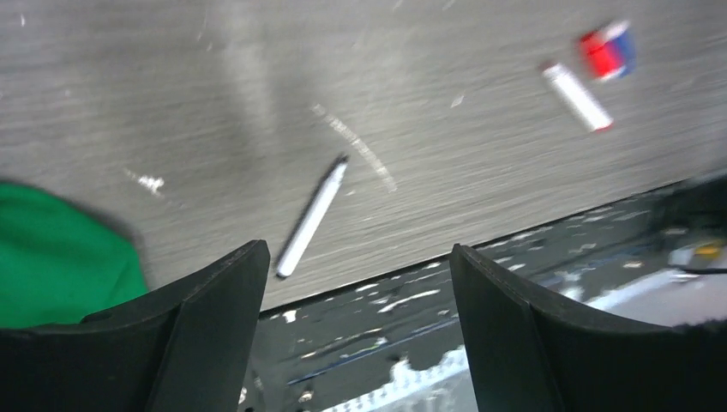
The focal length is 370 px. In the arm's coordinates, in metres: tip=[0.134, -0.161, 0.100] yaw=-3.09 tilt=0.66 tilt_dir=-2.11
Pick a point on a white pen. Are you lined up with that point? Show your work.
White pen: pixel (324, 196)
Going straight down, the gripper lands at: (301, 193)
Error right in the picture ≈ 0.014 m
Error up in the picture ≈ -0.003 m
Picture right, in the arm's axes = (cos(yaw), sin(yaw)) = (cos(-3.09), sin(-3.09)) = (-0.999, -0.052)
Picture up, in the arm's axes = (-sin(yaw), cos(yaw)) = (0.052, -0.999)
Move = error right × picture right + error up × picture up = 0.014 × (-0.999, -0.052) + (-0.003) × (0.052, -0.999) = (-0.014, 0.002) m
Target = tip + move = (0.134, -0.161) + (-0.014, 0.002) = (0.120, -0.159) m
Distance to move = √((-0.014)² + 0.002²) = 0.014 m
Lined up (within 0.02 m)? 0.014 < 0.02, so yes
